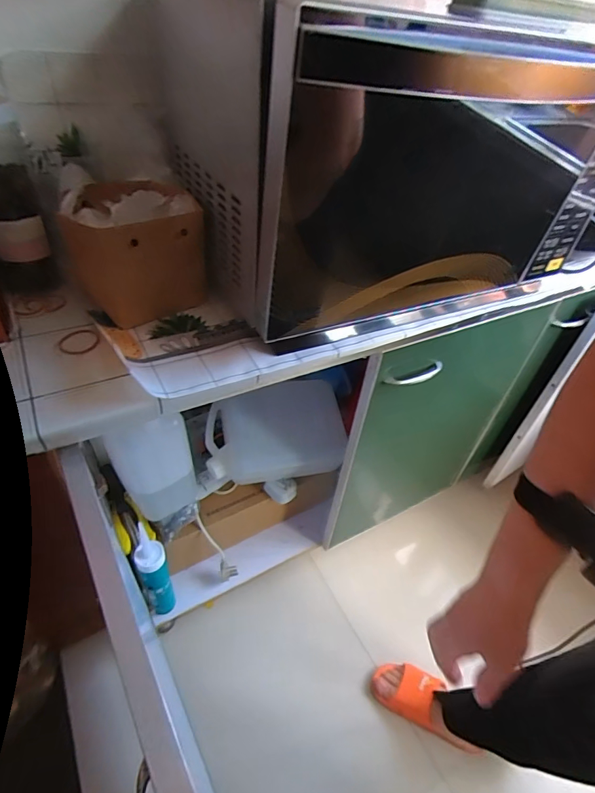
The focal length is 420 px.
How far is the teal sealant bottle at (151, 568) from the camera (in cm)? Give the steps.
Edges: (141, 521), (161, 615)
True span ≈ 17.7 cm
Apparent span = √((161 − 141)² + (615 − 521)²) = 96 px
Depth = focal length × true span ÷ apparent span = 420 × 17.7 ÷ 96 = 77.4 cm
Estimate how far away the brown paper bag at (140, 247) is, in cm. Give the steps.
Edges: (129, 180), (129, 329)
True span ≈ 18.1 cm
Apparent span = 329 − 180 = 149 px
Depth = focal length × true span ÷ apparent span = 420 × 18.1 ÷ 149 = 51.0 cm
